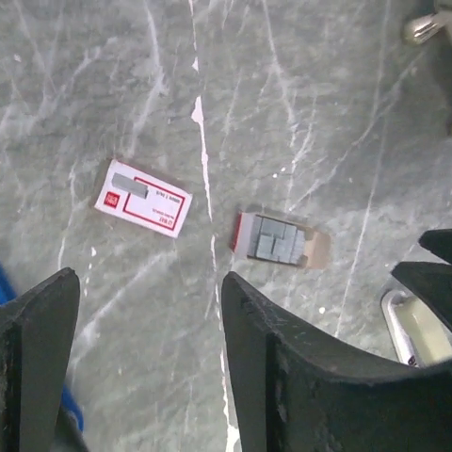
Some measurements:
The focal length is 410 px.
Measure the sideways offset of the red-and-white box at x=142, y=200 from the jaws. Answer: It comes to 1.2 cm left.
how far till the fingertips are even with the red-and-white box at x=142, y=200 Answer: 12.1 cm forward.
